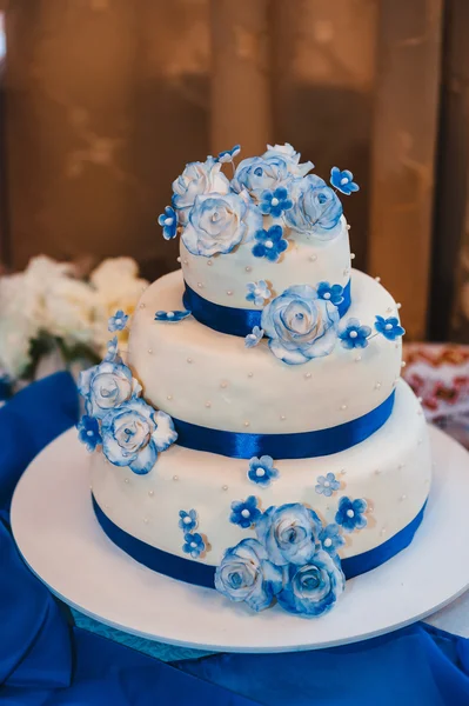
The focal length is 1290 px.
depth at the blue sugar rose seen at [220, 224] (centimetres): 111
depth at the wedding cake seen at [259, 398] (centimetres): 113
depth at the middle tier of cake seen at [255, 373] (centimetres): 113
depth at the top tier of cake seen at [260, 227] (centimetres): 112
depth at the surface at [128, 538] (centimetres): 122
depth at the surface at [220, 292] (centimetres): 116
